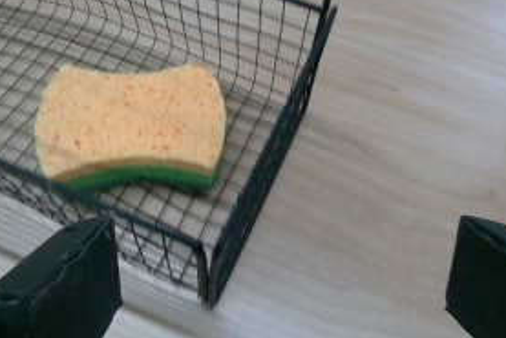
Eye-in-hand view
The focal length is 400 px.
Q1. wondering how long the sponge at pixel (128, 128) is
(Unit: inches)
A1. 4.0

